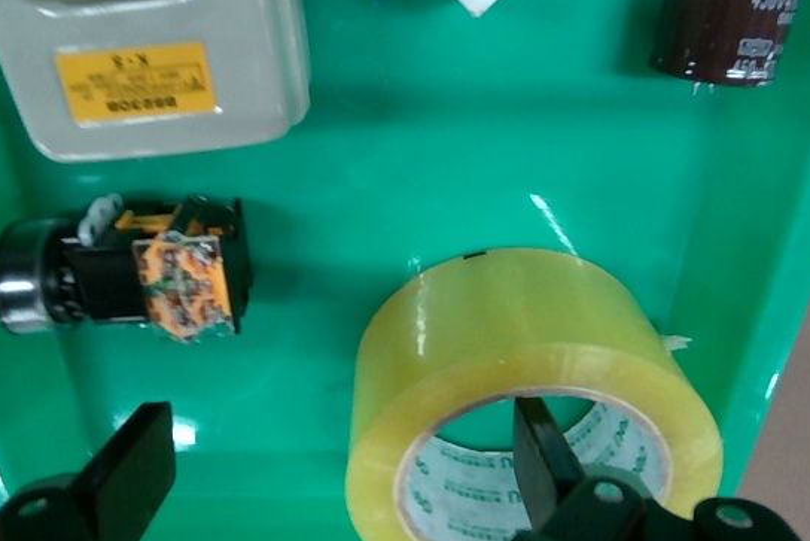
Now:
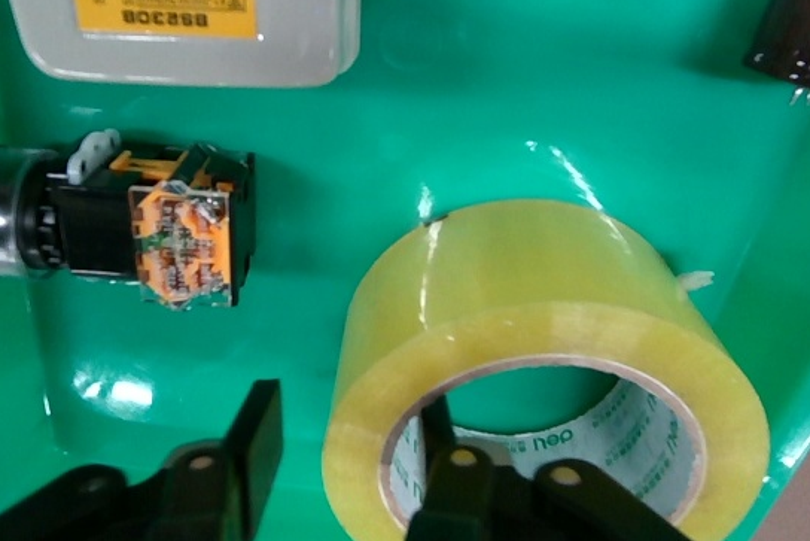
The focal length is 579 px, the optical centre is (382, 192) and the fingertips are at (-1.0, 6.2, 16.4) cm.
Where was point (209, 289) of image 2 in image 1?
[213, 322]
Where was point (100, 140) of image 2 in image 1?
[104, 205]
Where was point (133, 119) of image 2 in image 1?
[132, 182]
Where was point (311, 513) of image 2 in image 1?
[338, 518]
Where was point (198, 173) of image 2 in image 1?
[192, 222]
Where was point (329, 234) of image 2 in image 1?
[317, 261]
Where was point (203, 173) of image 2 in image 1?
[195, 222]
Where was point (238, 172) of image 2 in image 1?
[227, 216]
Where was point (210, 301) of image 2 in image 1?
[216, 332]
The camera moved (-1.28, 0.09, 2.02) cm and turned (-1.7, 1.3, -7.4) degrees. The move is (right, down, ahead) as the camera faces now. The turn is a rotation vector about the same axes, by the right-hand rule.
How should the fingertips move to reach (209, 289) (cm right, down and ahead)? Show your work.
In image 1: (213, 322)
Lens distortion: small
Without the rotation = (213, 322) rotated by (1.7, -1.3, 7.4) degrees = (185, 281)
Parallax in x = 185 − 209 = -24 px
Pixels from centre = 185 − 382 = -197 px
Depth = (focal length × move right − pixels from centre × move ahead) ÷ parallax = (579 × (-1.28) − (-197) × 2.02) ÷ (-24) = (-741.12 − (-397.94)) ÷ (-24) = -343.18 ÷ (-24) = 14.3 cm
Right of the camera = (x − centre x) × depth ÷ focal length = (209 − 382) × 14.3 ÷ 579 = -4.3 cm
Down from the camera = (y − centre y) × depth ÷ focal length = (289 − 192) × 14.3 ÷ 579 = 2.4 cm
From the fingertips = (right, down, depth) − fingertips = (-4.3, 2.4, 14.3) − (-1.0, 6.2, 16.4) = (-3.3, -3.8, -2.1) cm
Between the fingers? no
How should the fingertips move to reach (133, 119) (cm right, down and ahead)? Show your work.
In image 1: (132, 182)
Lens distortion: small
Without the rotation = (132, 182) rotated by (1.7, -1.3, 7.4) degrees = (120, 131)
Parallax in x = 120 − 133 = -13 px
Pixels from centre = 120 − 382 = -262 px
Depth = (focal length × move right − pixels from centre × move ahead) ÷ parallax = (579 × (-1.28) − (-262) × 2.02) ÷ (-13) = (-741.12 − (-529.24)) ÷ (-13) = -211.88 ÷ (-13) = 16.3 cm
Right of the camera = (x − centre x) × depth ÷ focal length = (133 − 382) × 16.3 ÷ 579 = -7.0 cm
Down from the camera = (y − centre y) × depth ÷ focal length = (119 − 192) × 16.3 ÷ 579 = -2.1 cm
From the fingertips = (right, down, depth) − fingertips = (-7.0, -2.1, 16.3) − (-1.0, 6.2, 16.4) = (-6.0, -8.3, -0.1) cm
Between the fingers? no
